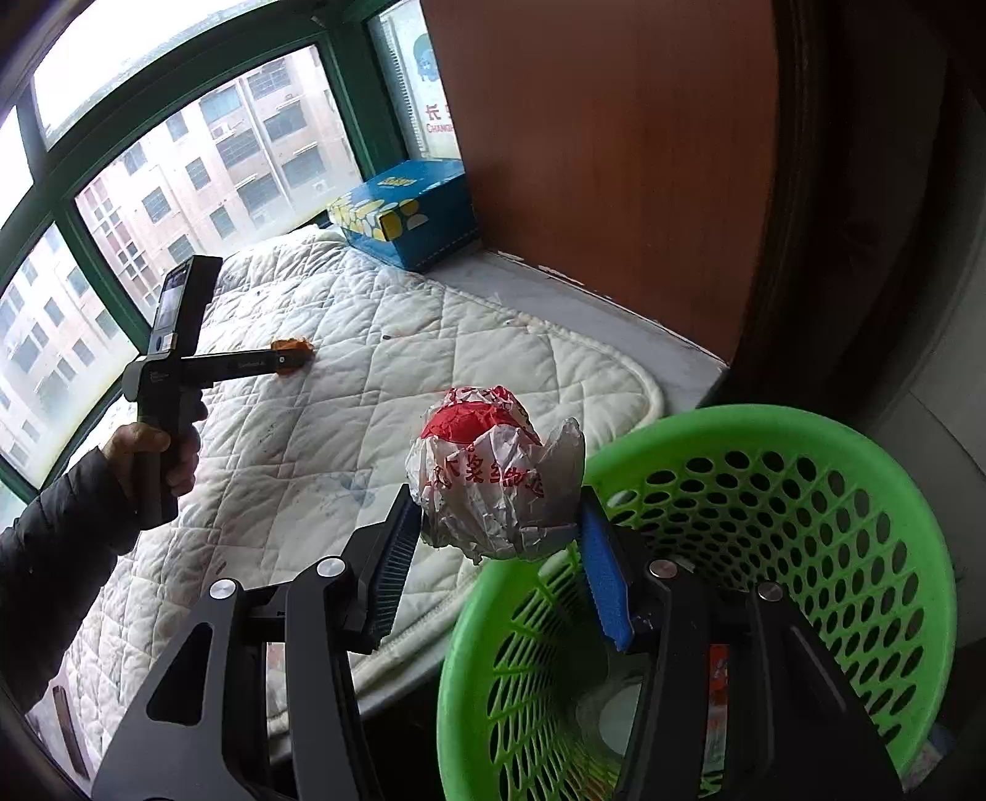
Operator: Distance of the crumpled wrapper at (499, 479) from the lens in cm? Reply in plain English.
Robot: I'd say 10.2cm.
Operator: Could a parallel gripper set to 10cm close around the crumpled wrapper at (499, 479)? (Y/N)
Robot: Y
